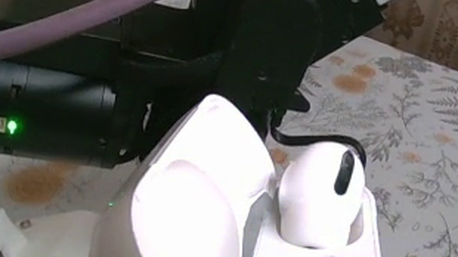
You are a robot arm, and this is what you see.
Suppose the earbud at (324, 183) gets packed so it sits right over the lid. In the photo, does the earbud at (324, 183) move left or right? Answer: left
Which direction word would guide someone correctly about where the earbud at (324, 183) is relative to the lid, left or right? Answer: right
